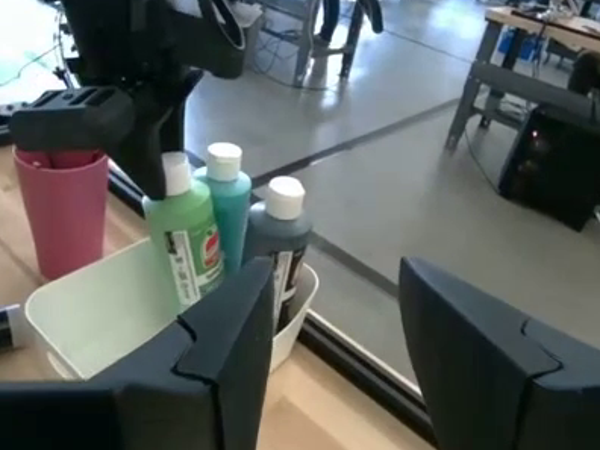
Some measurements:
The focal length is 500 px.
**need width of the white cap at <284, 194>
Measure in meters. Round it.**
approximately 0.03 m

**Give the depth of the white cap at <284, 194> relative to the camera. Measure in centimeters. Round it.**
approximately 36 cm

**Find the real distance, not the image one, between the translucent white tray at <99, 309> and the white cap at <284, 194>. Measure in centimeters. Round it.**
approximately 18 cm

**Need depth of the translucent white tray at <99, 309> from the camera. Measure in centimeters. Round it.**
approximately 40 cm

